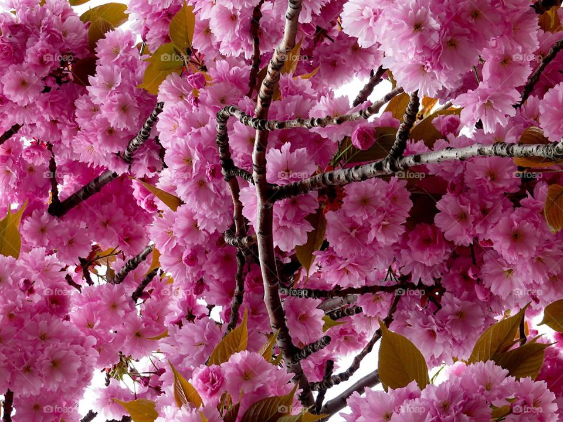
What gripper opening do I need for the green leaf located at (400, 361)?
4.1 centimeters
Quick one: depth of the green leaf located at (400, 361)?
86.1 centimeters
